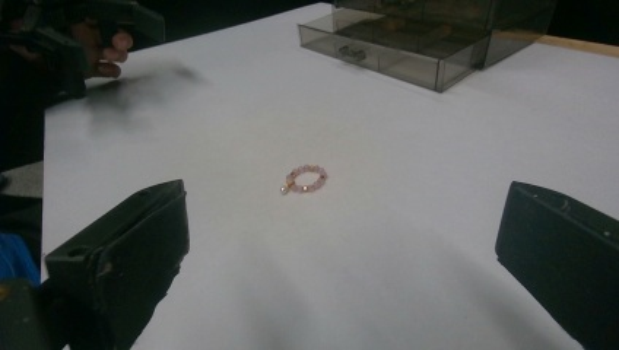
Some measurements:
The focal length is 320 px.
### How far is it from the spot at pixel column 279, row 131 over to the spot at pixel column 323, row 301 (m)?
0.159

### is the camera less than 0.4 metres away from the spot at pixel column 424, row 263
Yep

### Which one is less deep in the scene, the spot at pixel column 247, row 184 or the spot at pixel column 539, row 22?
spot at pixel column 247, row 184

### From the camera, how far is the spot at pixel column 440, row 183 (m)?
0.203

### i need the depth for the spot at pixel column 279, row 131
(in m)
0.272

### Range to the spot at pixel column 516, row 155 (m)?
0.216

